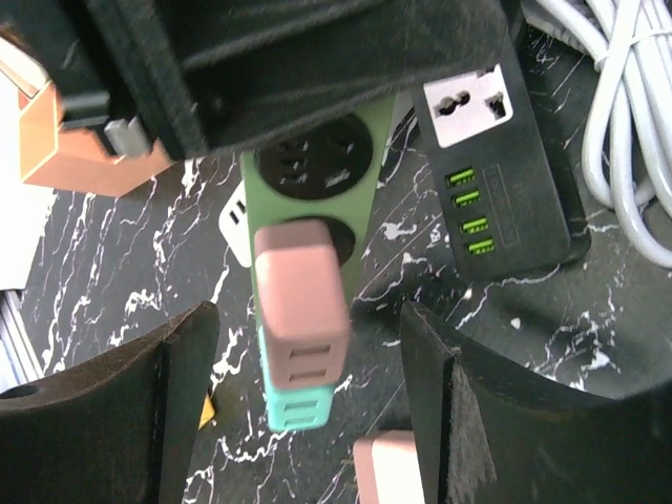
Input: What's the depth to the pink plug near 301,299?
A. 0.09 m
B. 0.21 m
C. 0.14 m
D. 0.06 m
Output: C
